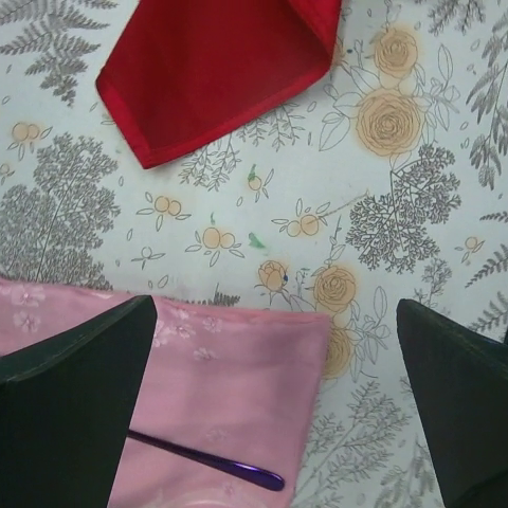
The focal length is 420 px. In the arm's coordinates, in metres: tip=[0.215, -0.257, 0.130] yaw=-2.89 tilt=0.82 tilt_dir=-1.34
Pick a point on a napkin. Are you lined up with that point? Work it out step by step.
Napkin: pixel (196, 68)
Spot straight below the gripper: (274, 275)
Error right in the picture ~ -0.045 m
Error up in the picture ~ 0.122 m
Picture right, in the arm's axes = (cos(yaw), sin(yaw)) = (cos(-2.89), sin(-2.89)) = (-0.969, -0.249)
Picture up, in the arm's axes = (-sin(yaw), cos(yaw)) = (0.249, -0.969)
Move = error right * picture right + error up * picture up = -0.045 * (-0.969, -0.249) + 0.122 * (0.249, -0.969) = (0.074, -0.107) m
New position = tip + move = (0.215, -0.257) + (0.074, -0.107) = (0.289, -0.364) m
Distance to move = sqrt(0.074**2 + (-0.107)**2) = 0.130 m
Lined up (within 0.02 m)? 0.130 >= 0.02, so no
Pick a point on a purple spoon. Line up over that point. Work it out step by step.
Purple spoon: pixel (259, 476)
Spot straight below the gripper: (274, 275)
Error right in the picture ~ -0.010 m
Error up in the picture ~ -0.131 m
Picture right, in the arm's axes = (cos(yaw), sin(yaw)) = (cos(-2.89), sin(-2.89)) = (-0.969, -0.249)
Picture up, in the arm's axes = (-sin(yaw), cos(yaw)) = (0.249, -0.969)
Move = error right * picture right + error up * picture up = -0.010 * (-0.969, -0.249) + (-0.131) * (0.249, -0.969) = (-0.023, 0.129) m
New position = tip + move = (0.215, -0.257) + (-0.023, 0.129) = (0.192, -0.128) m
Distance to move = sqrt((-0.023)**2 + 0.129**2) = 0.131 m
Lined up to begin with (within 0.02 m)? 0.131 >= 0.02, so no
